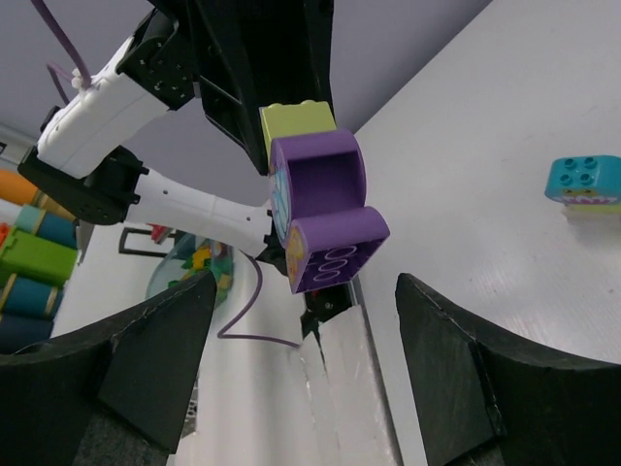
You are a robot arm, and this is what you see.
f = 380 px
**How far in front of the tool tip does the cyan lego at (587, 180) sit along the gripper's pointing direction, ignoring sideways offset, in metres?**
0.163 metres

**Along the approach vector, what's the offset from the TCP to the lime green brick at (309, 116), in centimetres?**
7.2 centimetres

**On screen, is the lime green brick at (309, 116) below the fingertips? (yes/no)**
no

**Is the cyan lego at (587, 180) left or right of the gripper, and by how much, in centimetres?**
right 23.7 centimetres

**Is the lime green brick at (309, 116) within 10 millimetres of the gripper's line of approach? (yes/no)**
no

